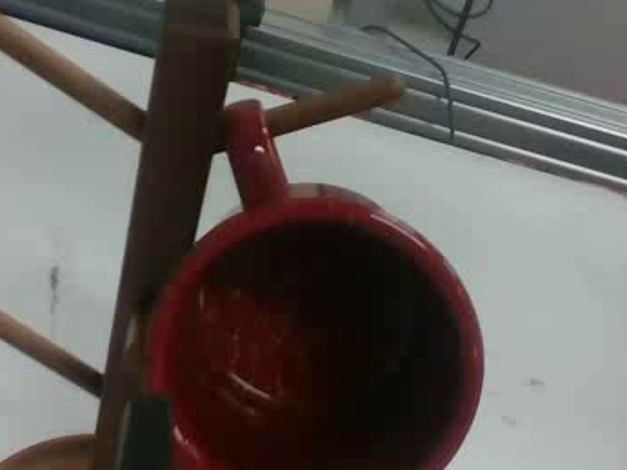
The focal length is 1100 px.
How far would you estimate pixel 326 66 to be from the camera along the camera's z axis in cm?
104.2

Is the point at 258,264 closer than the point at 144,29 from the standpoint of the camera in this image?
Yes

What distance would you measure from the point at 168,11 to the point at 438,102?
2.456 feet

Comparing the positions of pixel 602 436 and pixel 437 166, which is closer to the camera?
pixel 602 436

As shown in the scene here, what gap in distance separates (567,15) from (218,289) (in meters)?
0.890

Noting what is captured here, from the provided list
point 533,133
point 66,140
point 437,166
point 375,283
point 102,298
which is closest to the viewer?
point 375,283

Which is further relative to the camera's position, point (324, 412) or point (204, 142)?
point (324, 412)

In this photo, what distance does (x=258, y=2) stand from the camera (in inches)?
35.42

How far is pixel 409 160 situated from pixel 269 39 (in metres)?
0.256

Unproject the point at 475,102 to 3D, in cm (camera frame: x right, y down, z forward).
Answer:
(15.0, -12.4, 103.9)

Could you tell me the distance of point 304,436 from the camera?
0.385 meters

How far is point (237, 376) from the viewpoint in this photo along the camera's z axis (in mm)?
404

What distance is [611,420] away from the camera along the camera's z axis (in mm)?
683

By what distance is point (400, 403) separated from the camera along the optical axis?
0.367 m

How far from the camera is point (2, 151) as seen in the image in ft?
2.462

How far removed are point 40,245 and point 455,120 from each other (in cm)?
49.1

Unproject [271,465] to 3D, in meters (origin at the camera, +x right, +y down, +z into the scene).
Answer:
(-0.014, 0.076, 0.364)

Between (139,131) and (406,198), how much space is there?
484 mm

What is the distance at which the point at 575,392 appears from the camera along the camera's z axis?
2.276 ft

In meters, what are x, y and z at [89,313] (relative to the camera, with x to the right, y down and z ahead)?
(-0.134, 0.047, 0.653)

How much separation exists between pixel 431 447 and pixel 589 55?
3.173ft

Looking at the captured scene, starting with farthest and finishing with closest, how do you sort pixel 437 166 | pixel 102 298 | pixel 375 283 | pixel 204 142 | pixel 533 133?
pixel 533 133, pixel 437 166, pixel 102 298, pixel 375 283, pixel 204 142

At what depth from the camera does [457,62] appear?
41.90 inches
